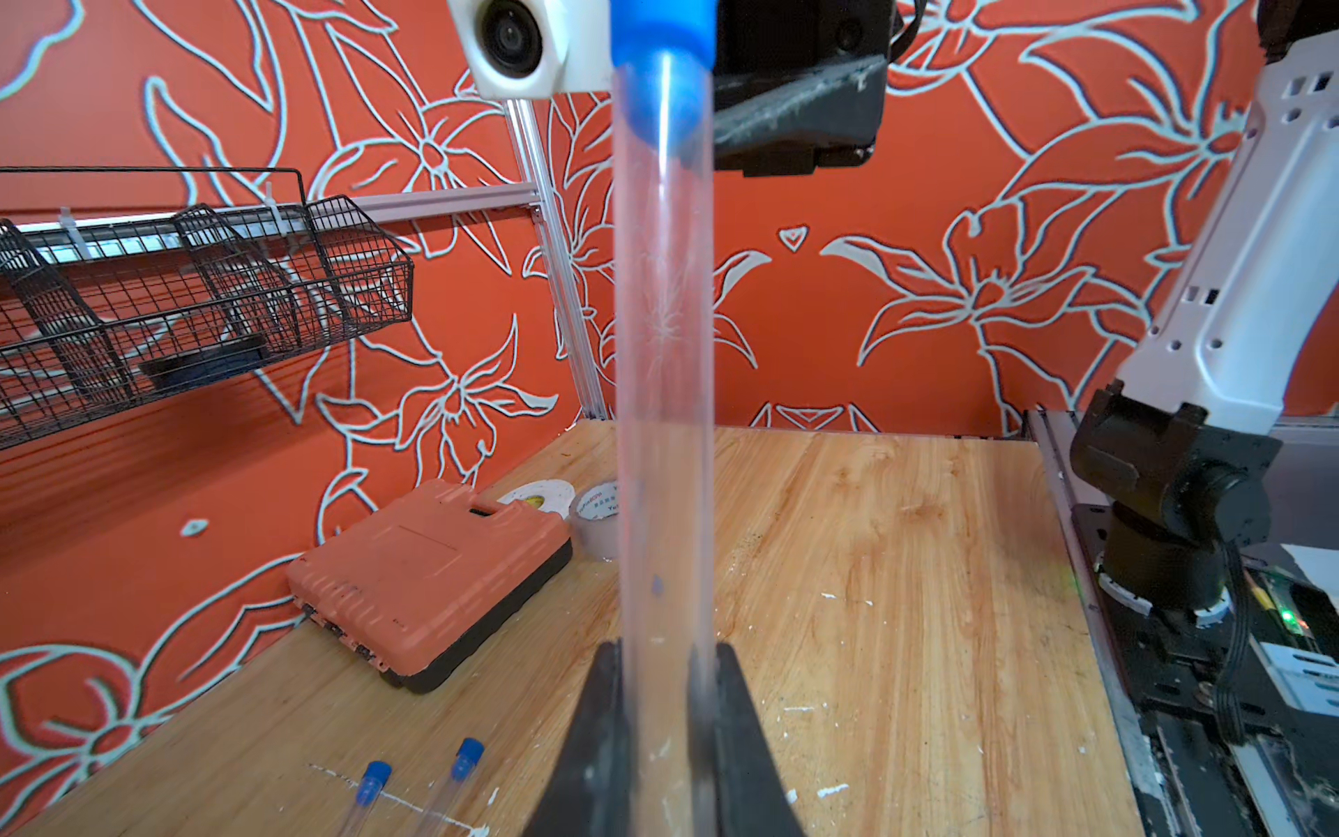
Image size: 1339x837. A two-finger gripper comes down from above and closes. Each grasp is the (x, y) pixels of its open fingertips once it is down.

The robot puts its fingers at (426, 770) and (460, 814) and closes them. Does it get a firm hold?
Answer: No

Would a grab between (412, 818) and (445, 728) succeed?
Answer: No

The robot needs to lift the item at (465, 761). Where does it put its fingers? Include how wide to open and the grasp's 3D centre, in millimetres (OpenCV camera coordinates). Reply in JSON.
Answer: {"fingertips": [[454, 791], [483, 735]], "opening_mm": 37, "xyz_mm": [-150, 241, 337]}

